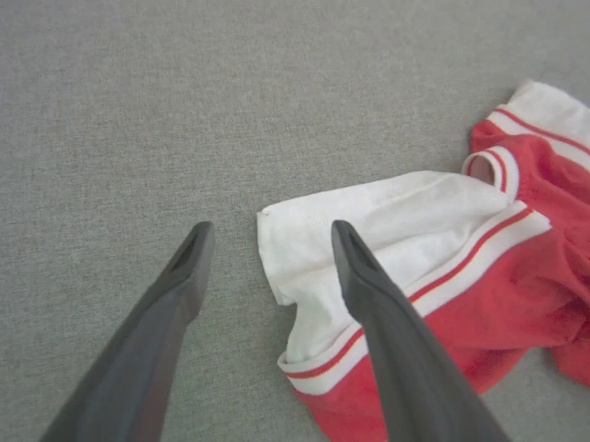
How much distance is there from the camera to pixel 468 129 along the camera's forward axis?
216 mm

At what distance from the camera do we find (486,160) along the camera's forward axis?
173 millimetres

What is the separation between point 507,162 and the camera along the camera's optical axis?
170mm

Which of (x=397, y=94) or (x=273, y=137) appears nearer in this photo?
(x=273, y=137)

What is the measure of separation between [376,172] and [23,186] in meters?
0.20

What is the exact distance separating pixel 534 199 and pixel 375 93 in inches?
4.43

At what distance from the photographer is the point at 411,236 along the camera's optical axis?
0.17 meters

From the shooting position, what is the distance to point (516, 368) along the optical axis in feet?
0.63

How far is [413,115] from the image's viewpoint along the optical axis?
0.684 feet

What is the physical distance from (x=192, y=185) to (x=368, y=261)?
113 millimetres

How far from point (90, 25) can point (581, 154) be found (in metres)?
0.32

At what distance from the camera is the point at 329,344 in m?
0.14

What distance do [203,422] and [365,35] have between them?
266mm

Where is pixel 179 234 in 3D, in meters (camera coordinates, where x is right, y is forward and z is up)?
(-0.063, 0.156, -0.007)

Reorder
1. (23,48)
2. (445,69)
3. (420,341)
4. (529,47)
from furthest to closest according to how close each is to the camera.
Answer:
(529,47), (445,69), (23,48), (420,341)

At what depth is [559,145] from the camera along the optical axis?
0.20 meters

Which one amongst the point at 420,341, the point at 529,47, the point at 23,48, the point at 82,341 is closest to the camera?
the point at 420,341

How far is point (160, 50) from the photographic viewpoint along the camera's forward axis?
0.18 meters

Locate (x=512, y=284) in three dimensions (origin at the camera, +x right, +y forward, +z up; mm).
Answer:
(110, 163, -32)

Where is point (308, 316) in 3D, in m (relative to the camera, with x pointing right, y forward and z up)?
(0.006, 0.146, -0.045)

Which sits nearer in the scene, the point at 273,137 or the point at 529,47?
the point at 273,137

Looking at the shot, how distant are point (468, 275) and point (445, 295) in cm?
1.6

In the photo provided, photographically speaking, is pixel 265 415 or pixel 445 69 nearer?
pixel 265 415
